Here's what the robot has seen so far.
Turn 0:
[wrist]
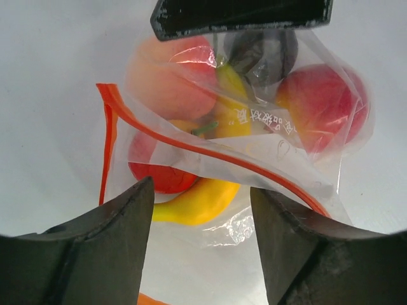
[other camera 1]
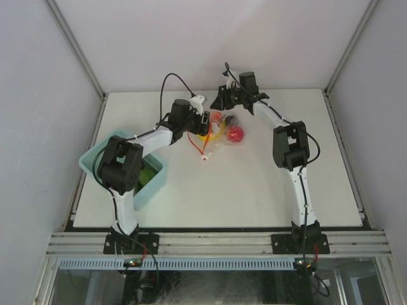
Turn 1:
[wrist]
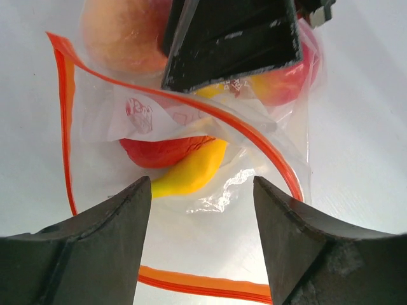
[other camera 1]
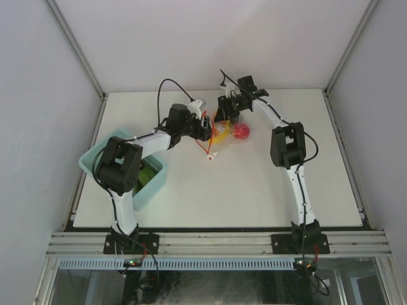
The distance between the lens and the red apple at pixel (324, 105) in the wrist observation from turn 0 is 18 cm.
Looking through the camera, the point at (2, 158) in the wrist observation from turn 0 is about 21 cm away.
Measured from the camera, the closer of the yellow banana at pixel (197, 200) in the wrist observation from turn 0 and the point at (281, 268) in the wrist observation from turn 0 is the point at (281, 268) in the wrist observation from turn 0.
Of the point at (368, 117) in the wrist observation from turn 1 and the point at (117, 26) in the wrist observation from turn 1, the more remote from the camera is the point at (368, 117) in the wrist observation from turn 1.
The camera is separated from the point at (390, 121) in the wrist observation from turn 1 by 33 cm.
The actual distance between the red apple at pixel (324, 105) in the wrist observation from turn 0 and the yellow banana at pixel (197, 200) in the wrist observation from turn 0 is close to 12 cm.
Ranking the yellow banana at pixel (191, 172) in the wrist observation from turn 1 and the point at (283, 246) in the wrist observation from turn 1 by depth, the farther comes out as the yellow banana at pixel (191, 172) in the wrist observation from turn 1.
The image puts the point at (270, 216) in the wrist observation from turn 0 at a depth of 10 cm.
